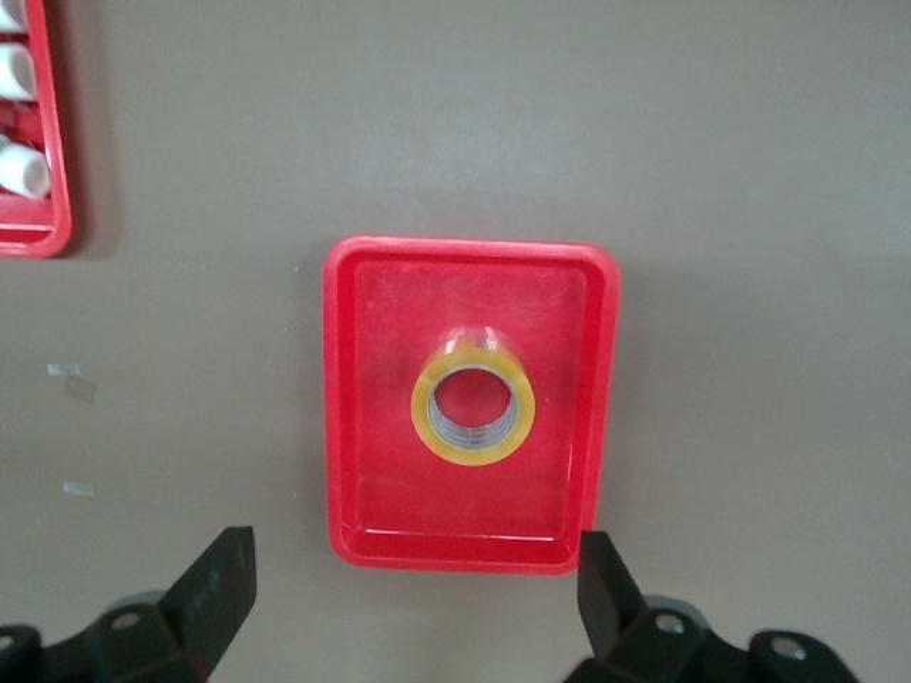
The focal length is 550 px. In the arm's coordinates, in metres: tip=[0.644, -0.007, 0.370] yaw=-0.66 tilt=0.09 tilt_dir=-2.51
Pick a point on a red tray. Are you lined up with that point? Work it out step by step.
Red tray: pixel (409, 508)
Going straight down, the gripper lands at: (453, 327)
Gap right in the image ≈ -0.049 m
Gap up in the image ≈ -0.193 m
Image right, in the arm's axes = (cos(yaw), sin(yaw)) = (cos(-0.66), sin(-0.66)) = (0.790, -0.613)
Image up, in the arm's axes = (-sin(yaw), cos(yaw)) = (0.613, 0.790)
Move = gap right × image right + gap up × image up = -0.049 × (0.790, -0.613) + (-0.193) × (0.613, 0.790) = (-0.157, -0.122) m
New position = tip + move = (0.644, -0.007) + (-0.157, -0.122) = (0.487, -0.129) m
Length of the move = √((-0.157)² + (-0.122)²) = 0.199 m
Lined up (within 0.02 m)? 0.199 ≥ 0.02, so no
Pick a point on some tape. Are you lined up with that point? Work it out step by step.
Tape: pixel (473, 447)
Going straight down, the gripper lands at: (453, 327)
Gap right in the image ≈ 0.017 m
Gap up in the image ≈ -0.106 m
Image right, in the arm's axes = (cos(yaw), sin(yaw)) = (cos(-0.66), sin(-0.66)) = (0.790, -0.613)
Image up, in the arm's axes = (-sin(yaw), cos(yaw)) = (0.613, 0.790)
Move = gap right × image right + gap up × image up = 0.017 × (0.790, -0.613) + (-0.106) × (0.613, 0.790) = (-0.052, -0.094) m
New position = tip + move = (0.644, -0.007) + (-0.052, -0.094) = (0.592, -0.101) m
Length of the move = √((-0.052)² + (-0.094)²) = 0.107 m
Lined up (within 0.02 m)? 0.107 ≥ 0.02, so no
